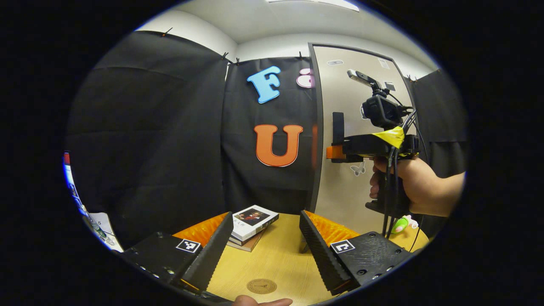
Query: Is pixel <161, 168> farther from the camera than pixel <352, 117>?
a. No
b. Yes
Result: b
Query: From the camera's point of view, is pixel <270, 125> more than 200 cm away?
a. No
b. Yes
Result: a
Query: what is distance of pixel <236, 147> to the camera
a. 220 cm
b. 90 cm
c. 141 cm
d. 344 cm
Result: b
